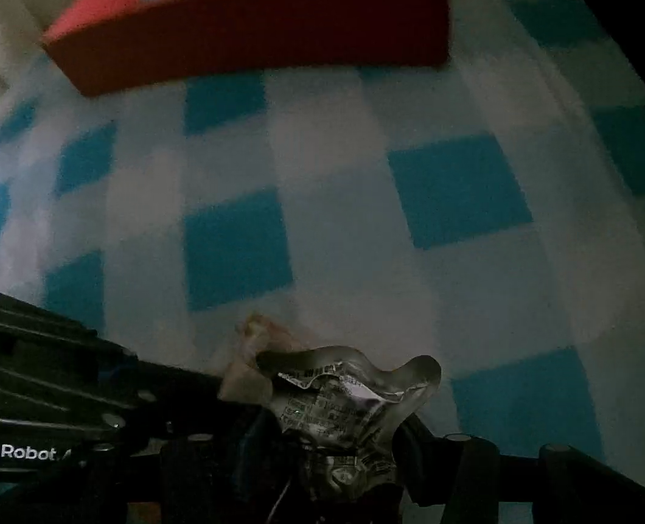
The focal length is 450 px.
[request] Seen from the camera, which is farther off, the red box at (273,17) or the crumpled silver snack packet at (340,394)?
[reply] The red box
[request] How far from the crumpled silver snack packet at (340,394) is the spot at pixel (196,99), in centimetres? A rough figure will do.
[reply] Around 22cm
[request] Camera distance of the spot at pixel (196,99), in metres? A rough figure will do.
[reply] Around 0.27m
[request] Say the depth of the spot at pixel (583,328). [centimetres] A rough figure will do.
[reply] Around 15cm
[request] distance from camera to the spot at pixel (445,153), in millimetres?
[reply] Around 203mm
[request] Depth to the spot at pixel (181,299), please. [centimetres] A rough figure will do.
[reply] Around 21cm
